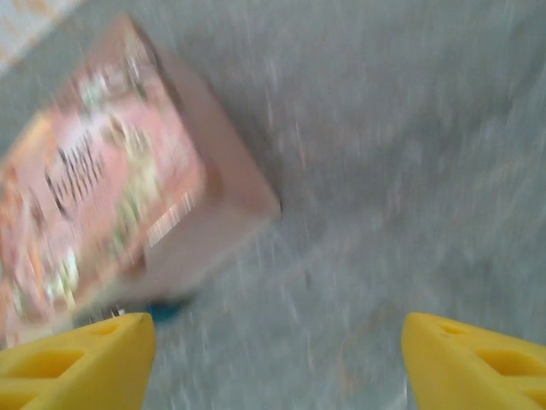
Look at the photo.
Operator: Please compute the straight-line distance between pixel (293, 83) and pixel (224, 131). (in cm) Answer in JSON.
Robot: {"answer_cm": 6.7}
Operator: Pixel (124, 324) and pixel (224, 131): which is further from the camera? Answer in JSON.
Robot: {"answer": "pixel (224, 131)"}
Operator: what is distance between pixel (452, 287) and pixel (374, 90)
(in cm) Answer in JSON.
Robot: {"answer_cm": 13.1}
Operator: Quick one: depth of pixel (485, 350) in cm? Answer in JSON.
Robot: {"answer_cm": 7.1}
